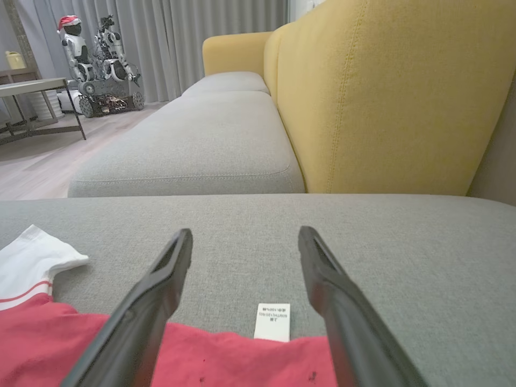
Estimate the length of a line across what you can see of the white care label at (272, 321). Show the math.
True size ≈ 2.6 cm
Opposite edges: (255, 321), (290, 322)
Size in the image = sqrt((290 - 255)^2 + (322 - 321)^2) = 35 px
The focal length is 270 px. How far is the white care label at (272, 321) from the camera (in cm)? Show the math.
Depth = focal length * true size / size in the image = 270 * 2.6 / 35 = 20.1 cm
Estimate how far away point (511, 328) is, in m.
0.192
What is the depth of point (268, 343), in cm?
18.3
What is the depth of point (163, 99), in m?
3.513
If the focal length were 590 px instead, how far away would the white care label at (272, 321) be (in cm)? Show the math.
Depth = focal length * true size / size in the image = 590 * 2.6 / 35 = 43.8 cm
